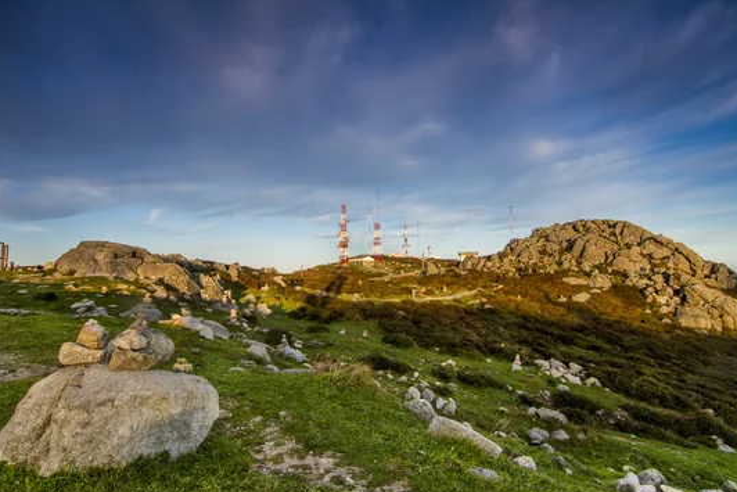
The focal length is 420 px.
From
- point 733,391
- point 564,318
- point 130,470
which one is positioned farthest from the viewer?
point 564,318

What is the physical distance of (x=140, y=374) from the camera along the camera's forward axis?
31.9 feet

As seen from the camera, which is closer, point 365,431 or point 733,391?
point 365,431

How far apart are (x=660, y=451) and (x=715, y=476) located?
182cm

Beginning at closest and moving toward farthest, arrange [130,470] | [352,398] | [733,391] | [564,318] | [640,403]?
[130,470]
[352,398]
[640,403]
[733,391]
[564,318]

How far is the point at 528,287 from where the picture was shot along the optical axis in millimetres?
73113

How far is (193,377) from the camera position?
33.2 feet

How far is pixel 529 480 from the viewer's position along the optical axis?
9.25 m

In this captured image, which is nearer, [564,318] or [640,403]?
[640,403]

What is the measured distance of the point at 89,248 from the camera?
51193mm

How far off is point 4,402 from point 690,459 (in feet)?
79.2

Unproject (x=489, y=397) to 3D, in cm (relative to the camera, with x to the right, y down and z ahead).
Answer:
(675, 844, 2315)

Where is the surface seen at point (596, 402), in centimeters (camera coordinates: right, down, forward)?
(1384, 955, 2527)

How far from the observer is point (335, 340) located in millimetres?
31988

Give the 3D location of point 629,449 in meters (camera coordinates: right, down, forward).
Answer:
(10.66, 8.34, 16.99)

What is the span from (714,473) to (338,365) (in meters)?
15.1

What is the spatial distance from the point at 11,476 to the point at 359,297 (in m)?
53.7

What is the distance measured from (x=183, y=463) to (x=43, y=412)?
3.07 meters

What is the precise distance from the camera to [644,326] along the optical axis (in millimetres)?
56919

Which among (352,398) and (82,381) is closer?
(82,381)

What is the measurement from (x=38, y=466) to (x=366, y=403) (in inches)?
327

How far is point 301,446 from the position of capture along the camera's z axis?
10.1m

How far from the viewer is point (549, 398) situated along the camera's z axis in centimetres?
2484
